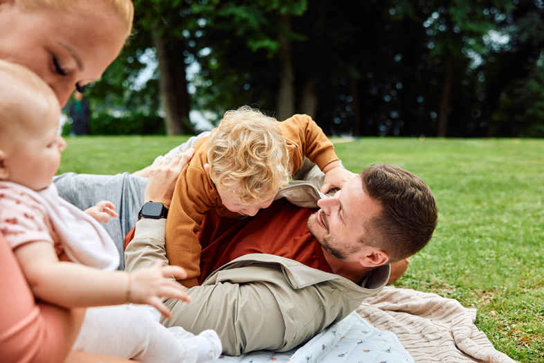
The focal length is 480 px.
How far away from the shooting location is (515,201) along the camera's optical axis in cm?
582

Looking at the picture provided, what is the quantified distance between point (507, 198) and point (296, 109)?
1307 cm

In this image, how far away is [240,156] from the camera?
2.33 meters

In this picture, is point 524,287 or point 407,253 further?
point 524,287

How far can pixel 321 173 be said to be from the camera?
10.6 ft

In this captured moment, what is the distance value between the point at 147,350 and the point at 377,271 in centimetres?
140

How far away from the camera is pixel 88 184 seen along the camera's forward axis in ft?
10.1

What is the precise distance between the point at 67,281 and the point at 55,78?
1.68 ft

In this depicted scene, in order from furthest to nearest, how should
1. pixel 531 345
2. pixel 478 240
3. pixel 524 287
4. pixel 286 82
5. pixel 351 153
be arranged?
pixel 286 82 > pixel 351 153 > pixel 478 240 > pixel 524 287 > pixel 531 345

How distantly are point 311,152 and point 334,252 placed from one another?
791 mm

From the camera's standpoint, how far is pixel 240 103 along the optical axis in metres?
19.3

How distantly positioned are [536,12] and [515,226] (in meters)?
16.9

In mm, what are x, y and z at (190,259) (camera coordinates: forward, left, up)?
(2336, 398, -381)

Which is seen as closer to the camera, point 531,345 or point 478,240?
point 531,345

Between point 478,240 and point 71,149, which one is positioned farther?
point 71,149

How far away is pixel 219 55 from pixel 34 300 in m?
17.6

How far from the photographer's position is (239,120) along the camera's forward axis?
8.27ft

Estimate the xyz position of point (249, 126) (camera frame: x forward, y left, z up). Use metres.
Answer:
(2.45, 0.12, 0.28)

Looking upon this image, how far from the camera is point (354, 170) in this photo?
7.41 metres

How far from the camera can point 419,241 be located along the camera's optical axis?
7.77 ft

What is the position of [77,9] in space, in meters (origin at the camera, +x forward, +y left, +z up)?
(1.17, 0.48, 0.42)

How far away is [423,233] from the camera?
2.35 meters

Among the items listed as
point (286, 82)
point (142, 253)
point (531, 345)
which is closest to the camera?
point (142, 253)
